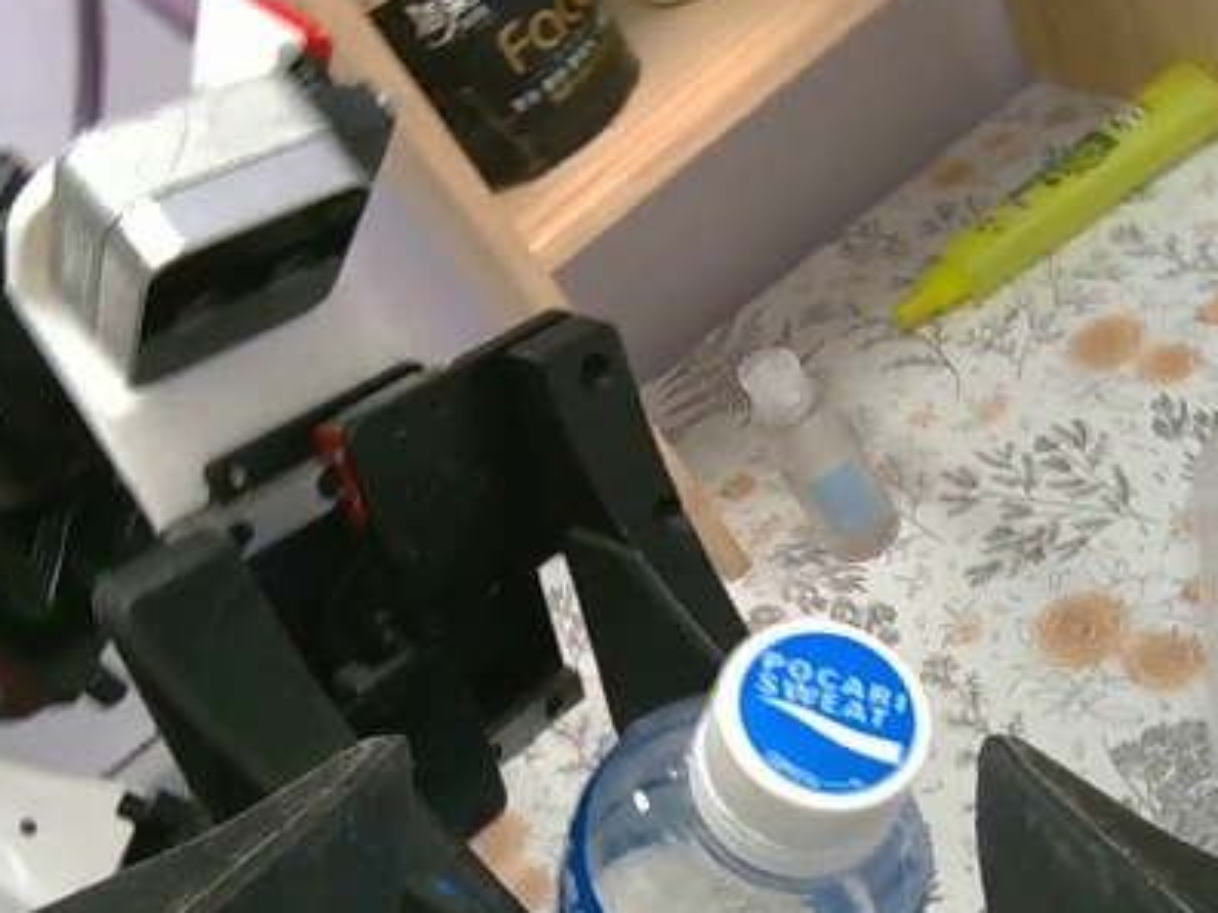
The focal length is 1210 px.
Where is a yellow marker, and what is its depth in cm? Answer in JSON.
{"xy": [1176, 115], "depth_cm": 65.9}
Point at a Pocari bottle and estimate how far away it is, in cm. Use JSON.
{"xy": [745, 877], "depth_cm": 17.7}
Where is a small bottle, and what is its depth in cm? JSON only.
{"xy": [828, 468], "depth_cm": 56.5}
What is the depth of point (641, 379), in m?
0.81
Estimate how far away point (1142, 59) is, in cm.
70.3
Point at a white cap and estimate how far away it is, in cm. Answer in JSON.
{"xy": [813, 736], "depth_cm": 16.1}
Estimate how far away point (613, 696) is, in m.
0.28
